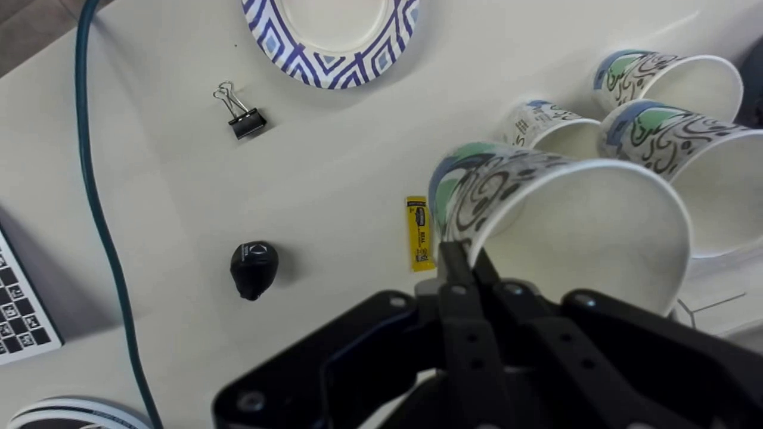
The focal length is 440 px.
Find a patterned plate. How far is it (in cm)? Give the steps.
Location: (334, 72)
Edge pixels: (257, 45), (408, 45)
Size in pixels = 408 - 257 = 151 px
True size: about 13.4 cm
Distance = focal length * true size / size in pixels = 440 * 13.4 / 151 = 39.0 cm
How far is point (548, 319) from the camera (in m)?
0.105
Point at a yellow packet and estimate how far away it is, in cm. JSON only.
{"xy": [419, 233], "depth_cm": 53.8}
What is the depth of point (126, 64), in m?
0.428
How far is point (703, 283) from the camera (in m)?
0.451
